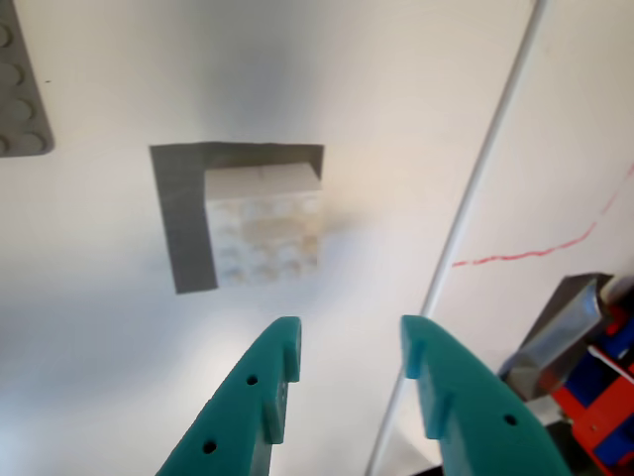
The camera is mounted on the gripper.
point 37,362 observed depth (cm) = 12
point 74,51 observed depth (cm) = 8
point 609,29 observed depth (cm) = 11
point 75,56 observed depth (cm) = 8
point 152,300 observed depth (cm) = 12
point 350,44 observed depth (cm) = 9
